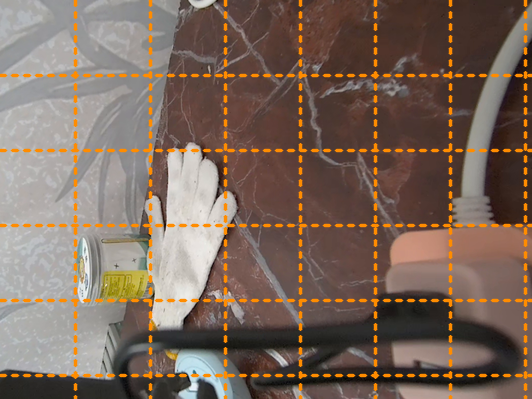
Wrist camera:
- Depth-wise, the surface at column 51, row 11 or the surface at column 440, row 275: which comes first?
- The surface at column 440, row 275, it seems.
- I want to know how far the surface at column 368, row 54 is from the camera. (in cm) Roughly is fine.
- Estimated at 22 cm.
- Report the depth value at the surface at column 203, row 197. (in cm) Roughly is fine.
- Estimated at 33 cm.
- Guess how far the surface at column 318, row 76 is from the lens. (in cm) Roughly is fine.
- Close to 25 cm.
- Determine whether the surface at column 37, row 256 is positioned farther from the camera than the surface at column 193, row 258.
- Yes.
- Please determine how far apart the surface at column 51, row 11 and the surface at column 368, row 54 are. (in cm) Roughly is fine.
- roughly 35 cm
